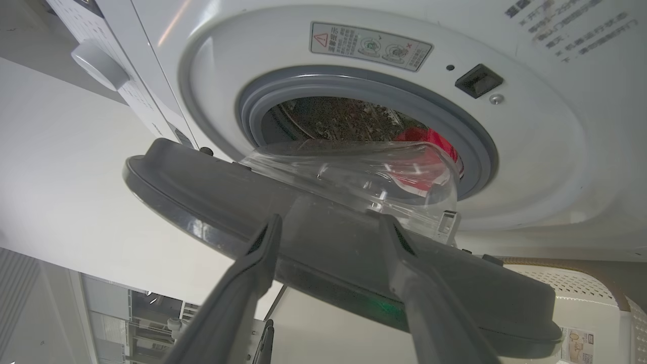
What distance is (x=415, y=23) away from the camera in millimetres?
138

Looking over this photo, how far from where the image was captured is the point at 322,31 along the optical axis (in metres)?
0.16

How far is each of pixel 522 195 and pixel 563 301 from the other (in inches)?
11.20

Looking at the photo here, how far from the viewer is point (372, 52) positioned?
0.17 m

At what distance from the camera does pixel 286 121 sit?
0.40 meters

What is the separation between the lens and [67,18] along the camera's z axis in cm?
20.5

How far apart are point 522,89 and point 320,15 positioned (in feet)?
0.45

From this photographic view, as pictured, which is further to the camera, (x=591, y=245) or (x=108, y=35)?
(x=591, y=245)

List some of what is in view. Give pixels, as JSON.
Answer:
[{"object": "plain white wall", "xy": [55, 151]}]

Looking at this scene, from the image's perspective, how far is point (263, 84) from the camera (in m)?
0.24

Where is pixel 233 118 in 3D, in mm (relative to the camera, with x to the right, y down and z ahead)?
(-120, -82, 323)

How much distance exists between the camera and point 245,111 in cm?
29.1

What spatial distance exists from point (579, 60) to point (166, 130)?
510 millimetres

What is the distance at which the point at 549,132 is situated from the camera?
17.8 centimetres

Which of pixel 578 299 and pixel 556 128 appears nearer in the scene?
pixel 556 128

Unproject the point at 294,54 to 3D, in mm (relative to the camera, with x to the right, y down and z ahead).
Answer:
(-23, -99, 190)

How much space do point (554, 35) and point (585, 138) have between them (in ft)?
0.33

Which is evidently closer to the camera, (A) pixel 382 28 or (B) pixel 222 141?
(A) pixel 382 28
